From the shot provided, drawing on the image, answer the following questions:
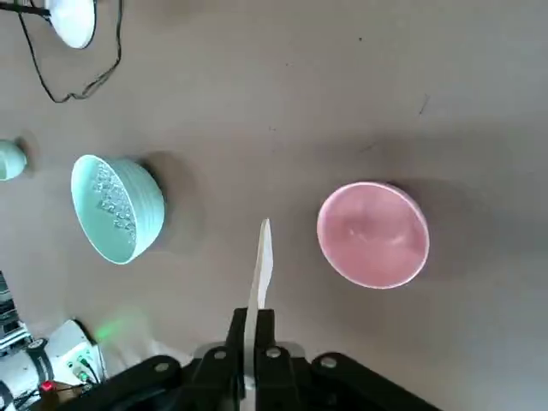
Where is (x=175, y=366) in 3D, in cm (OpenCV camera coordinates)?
(-3.2, 5.1, 10.6)

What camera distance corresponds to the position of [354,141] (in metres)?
0.391

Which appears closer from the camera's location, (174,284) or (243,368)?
(243,368)

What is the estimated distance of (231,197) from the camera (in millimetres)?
528

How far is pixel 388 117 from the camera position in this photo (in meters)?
0.362

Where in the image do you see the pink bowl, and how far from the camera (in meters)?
[374, 235], 0.395 meters

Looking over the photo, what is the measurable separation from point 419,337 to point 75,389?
1.105 metres

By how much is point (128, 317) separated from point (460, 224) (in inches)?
32.20

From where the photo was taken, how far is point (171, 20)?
1.628 ft

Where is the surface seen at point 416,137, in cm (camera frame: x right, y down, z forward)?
(15.1, -7.4, 35.2)

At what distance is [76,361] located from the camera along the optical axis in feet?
3.312

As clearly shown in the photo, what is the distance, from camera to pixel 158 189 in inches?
23.71

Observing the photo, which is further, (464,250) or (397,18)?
(464,250)

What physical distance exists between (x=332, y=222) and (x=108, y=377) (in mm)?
1053

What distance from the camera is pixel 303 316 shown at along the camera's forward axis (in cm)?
51.4

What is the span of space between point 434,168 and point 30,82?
3.022 ft

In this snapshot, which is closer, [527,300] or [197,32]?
[527,300]

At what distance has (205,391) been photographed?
0.277ft
